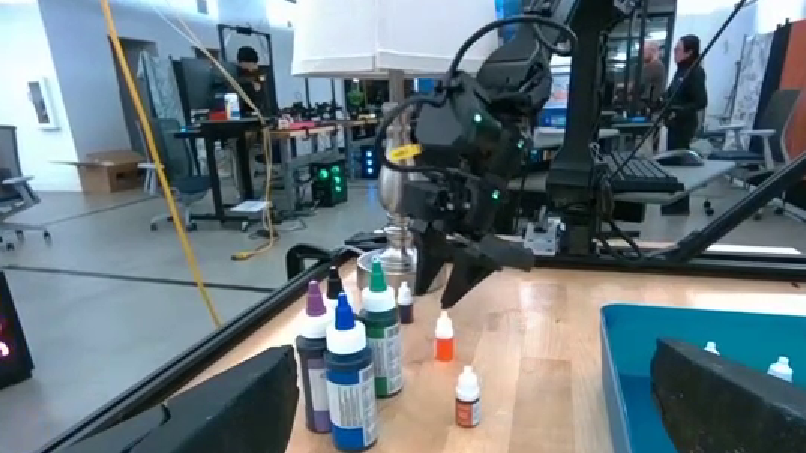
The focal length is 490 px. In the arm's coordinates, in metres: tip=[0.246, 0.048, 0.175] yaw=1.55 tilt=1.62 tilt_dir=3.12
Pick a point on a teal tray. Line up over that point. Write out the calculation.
Teal tray: pixel (757, 338)
Going straight down, the gripper lands: below the image
Gap right in the image ≈ 0.259 m
Gap up in the image ≈ 0.265 m
Image right, in the arm's axes = (cos(yaw), sin(yaw)) = (cos(1.55), sin(1.55)) = (0.021, 1.000)
Image up, in the arm's axes = (-sin(yaw), cos(yaw)) = (-1.000, 0.021)
Move = gap right · image right + gap up · image up = 0.259 · (0.021, 1.000) + 0.265 · (-1.000, 0.021) = (-0.260, 0.265) m
New position = tip + move = (0.246, 0.048) + (-0.260, 0.265) = (-0.014, 0.313) m
Distance to move = √((-0.260)² + 0.265²) = 0.371 m
Already lined up (within 0.02 m)? 0.371 ≥ 0.02, so no
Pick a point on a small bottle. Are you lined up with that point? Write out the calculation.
Small bottle: pixel (467, 389)
Going straight down, the gripper lands: below the image
Gap right in the image ≈ 0.018 m
Gap up in the image ≈ 0.238 m
Image right, in the arm's axes = (cos(yaw), sin(yaw)) = (cos(1.55), sin(1.55)) = (0.021, 1.000)
Image up, in the arm's axes = (-sin(yaw), cos(yaw)) = (-1.000, 0.021)
Move = gap right · image right + gap up · image up = 0.018 · (0.021, 1.000) + 0.238 · (-1.000, 0.021) = (-0.238, 0.023) m
New position = tip + move = (0.246, 0.048) + (-0.238, 0.023) = (0.008, 0.071) m
Distance to move = √((-0.238)² + 0.023²) = 0.239 m
Lined up (within 0.02 m)? 0.239 ≥ 0.02, so no
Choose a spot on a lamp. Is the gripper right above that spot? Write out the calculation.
Lamp: pixel (369, 36)
Going straight down, the gripper lands: below the image
Gap right in the image ≈ -0.065 m
Gap up in the image ≈ 0.416 m
Image right, in the arm's axes = (cos(yaw), sin(yaw)) = (cos(1.55), sin(1.55)) = (0.021, 1.000)
Image up, in the arm's axes = (-sin(yaw), cos(yaw)) = (-1.000, 0.021)
Move = gap right · image right + gap up · image up = -0.065 · (0.021, 1.000) + 0.416 · (-1.000, 0.021) = (-0.417, -0.056) m
New position = tip + move = (0.246, 0.048) + (-0.417, -0.056) = (-0.171, -0.008) m
Distance to move = √((-0.417)² + (-0.056)²) = 0.421 m
Lined up (within 0.02 m)? 0.421 ≥ 0.02, so no
